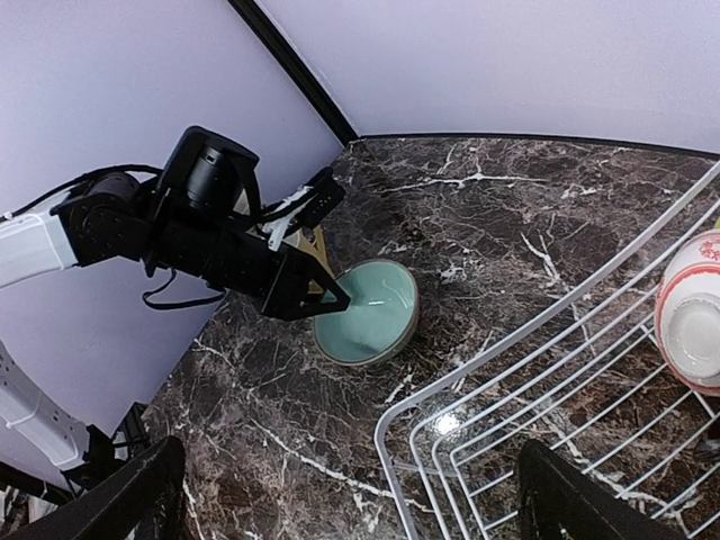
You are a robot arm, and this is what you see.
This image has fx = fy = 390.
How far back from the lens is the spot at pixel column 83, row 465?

38.1cm

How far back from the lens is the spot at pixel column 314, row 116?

77.8cm

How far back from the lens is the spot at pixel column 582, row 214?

37.0cm

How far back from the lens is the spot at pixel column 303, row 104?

75.4cm

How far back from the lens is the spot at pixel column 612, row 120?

39.8cm

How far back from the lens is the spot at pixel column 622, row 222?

33.3cm

